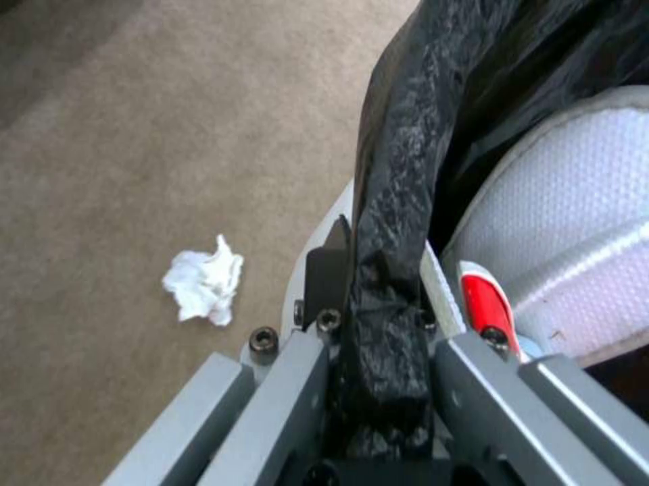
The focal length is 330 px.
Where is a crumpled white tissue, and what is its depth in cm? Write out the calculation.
Pixel: (202, 287)
Edge pixels: (167, 271), (237, 285)
Apparent size = √((237 − 167)² + (285 − 271)²) = 71 px
True size ≈ 9.1 cm
Distance = focal length × true size ÷ apparent size = 330 × 9.1 ÷ 71 = 42.3 cm
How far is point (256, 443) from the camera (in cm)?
6.3
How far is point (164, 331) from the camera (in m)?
0.423
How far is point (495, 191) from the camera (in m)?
0.199
